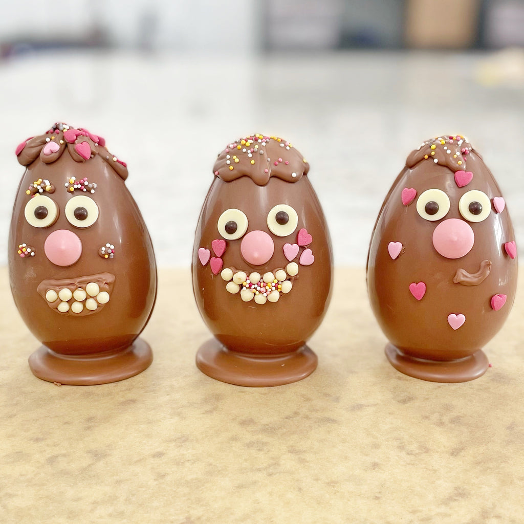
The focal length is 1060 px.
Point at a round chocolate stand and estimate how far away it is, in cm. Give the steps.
Pixel: (90, 365)
Opposite edges: (30, 369), (152, 359)
Size in pixels = √((152 - 30)² + (369 - 359)²) = 122 px
True size ≈ 8.2 cm
Distance = focal length × true size / size in pixels = 1060 × 8.2 / 122 = 71.2 cm
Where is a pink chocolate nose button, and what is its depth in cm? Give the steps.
Pixel: (453, 238)
Opposite edges: (433, 239), (474, 237)
Size in pixels = √((474 - 433)² + (239 - 237)²) = 41 px
True size ≈ 2.6 cm
Distance = focal length × true size / size in pixels = 1060 × 2.6 / 41 = 67.2 cm
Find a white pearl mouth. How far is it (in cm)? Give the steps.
Pixel: (261, 283)
Opposite edges: (226, 286), (295, 279)
Size in pixels = √((295 - 226)² + (286 - 279)²) = 69 px
True size ≈ 4.4 cm
Distance = focal length × true size / size in pixels = 1060 × 4.4 / 69 = 67.6 cm
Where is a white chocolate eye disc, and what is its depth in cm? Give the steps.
Pixel: (41, 211)
Opposite edges: (23, 210), (58, 212)
Size in pixels = √((58 - 23)² + (212 - 210)²) = 35 px
True size ≈ 2.2 cm
Distance = focal length × true size / size in pixels = 1060 × 2.2 / 35 = 66.6 cm
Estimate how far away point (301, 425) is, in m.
0.662
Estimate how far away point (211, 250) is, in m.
0.686
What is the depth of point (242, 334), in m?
0.696
